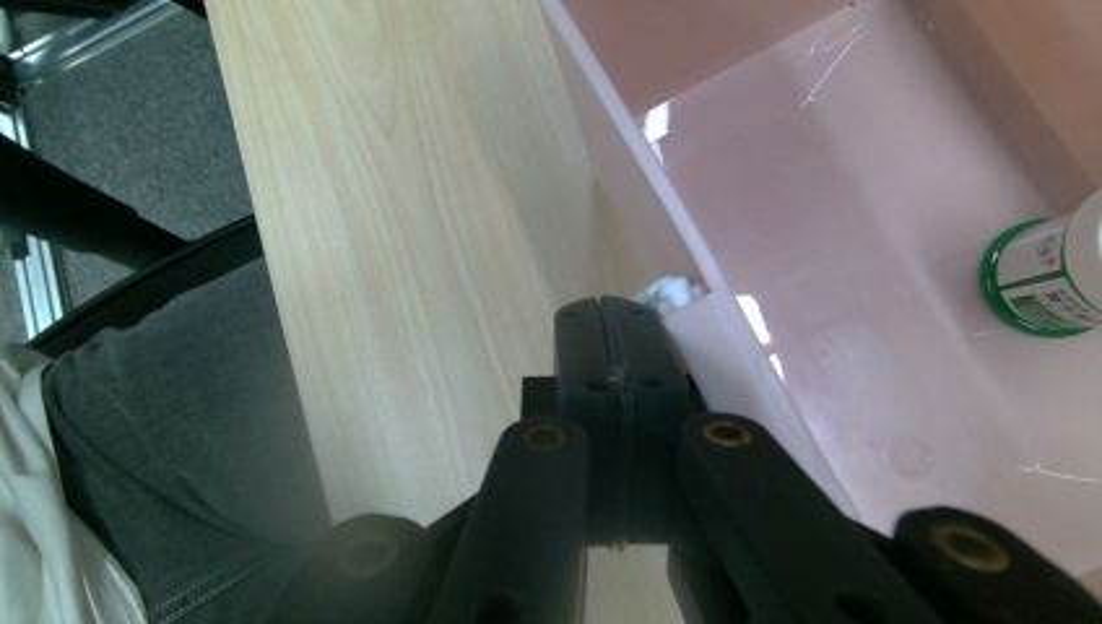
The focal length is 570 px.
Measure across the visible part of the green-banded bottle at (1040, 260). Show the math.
Actual size ≈ 3.8 cm
Endpoints: (1040, 219), (1040, 336)
Apparent size = 336 - 219 = 117 px
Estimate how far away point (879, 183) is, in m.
0.20
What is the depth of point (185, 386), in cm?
31.8
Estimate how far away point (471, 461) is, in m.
0.22
